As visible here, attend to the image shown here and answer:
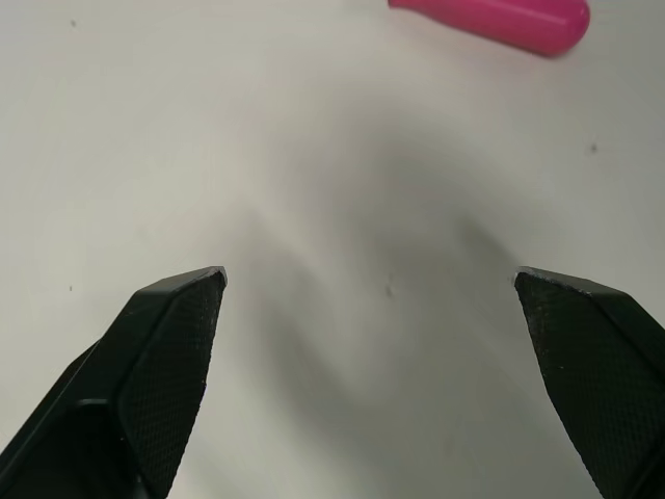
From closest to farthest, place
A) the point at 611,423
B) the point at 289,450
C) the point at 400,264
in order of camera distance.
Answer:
the point at 611,423, the point at 289,450, the point at 400,264

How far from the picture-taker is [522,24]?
6.79 inches

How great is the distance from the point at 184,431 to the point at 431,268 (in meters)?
0.103

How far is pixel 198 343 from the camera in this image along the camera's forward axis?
0.084 m

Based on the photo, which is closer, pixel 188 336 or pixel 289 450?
pixel 188 336

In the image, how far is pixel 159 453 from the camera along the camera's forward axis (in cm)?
6.6

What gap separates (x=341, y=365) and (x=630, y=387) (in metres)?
0.092

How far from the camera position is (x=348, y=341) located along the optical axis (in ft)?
0.477

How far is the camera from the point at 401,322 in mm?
146

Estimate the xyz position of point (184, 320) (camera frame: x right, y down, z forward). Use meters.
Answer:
(-0.028, 0.013, 0.076)

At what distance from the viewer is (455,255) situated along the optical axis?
0.152 meters

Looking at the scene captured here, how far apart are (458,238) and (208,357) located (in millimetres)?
102

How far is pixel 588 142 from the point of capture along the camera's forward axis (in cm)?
16.4

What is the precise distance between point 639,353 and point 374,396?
0.291 feet

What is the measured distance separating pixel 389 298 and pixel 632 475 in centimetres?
9.2

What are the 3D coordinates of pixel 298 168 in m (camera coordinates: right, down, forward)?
(-0.015, -0.032, 0.168)

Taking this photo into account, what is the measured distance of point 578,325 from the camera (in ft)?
0.252

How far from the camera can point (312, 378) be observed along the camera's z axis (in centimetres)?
14.0

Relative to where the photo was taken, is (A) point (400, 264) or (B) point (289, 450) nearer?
(B) point (289, 450)

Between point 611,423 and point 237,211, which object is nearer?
point 611,423

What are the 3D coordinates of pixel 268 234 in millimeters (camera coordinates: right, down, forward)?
(-26, -5, 160)

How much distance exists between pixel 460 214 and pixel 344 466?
9.6 cm

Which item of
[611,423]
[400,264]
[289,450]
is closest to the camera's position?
[611,423]
